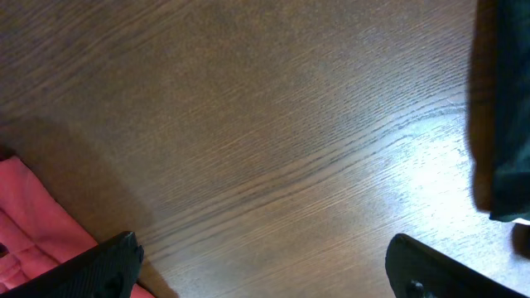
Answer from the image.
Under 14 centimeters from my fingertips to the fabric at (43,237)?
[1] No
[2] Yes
1
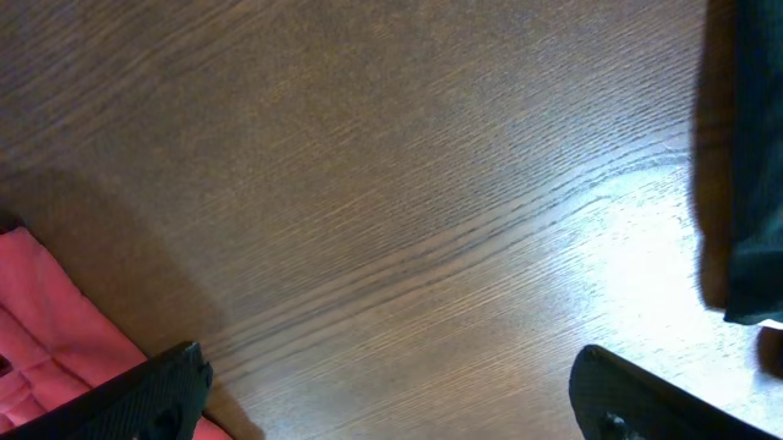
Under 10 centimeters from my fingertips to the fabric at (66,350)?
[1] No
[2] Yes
1
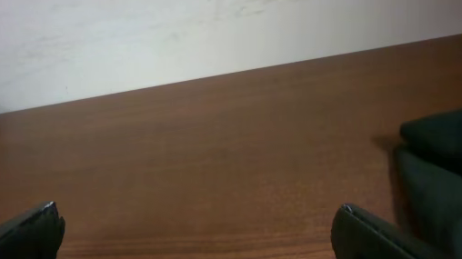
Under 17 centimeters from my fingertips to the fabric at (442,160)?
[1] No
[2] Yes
1
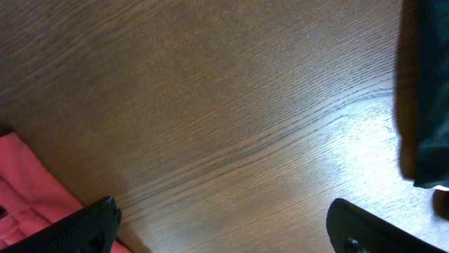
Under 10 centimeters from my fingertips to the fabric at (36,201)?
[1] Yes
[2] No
2
